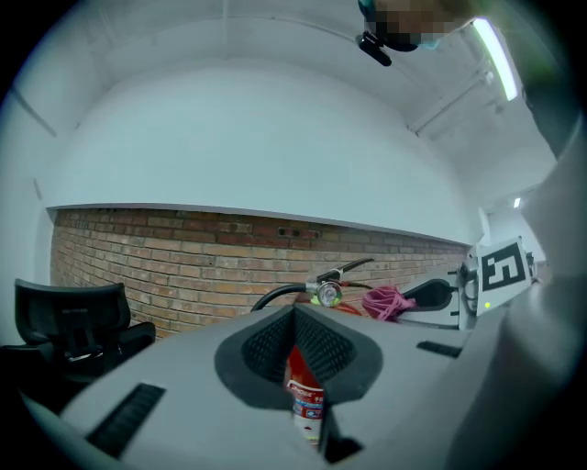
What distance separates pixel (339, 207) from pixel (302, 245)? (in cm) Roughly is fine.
roughly 27 centimeters
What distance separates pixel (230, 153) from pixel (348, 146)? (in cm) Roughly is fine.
roughly 70 centimeters
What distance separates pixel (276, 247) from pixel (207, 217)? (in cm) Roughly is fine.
roughly 39 centimeters
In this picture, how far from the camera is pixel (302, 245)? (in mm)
roughly 727 millimeters
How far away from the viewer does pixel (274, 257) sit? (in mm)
roughly 682 millimeters
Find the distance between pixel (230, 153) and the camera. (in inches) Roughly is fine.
roughly 22 inches
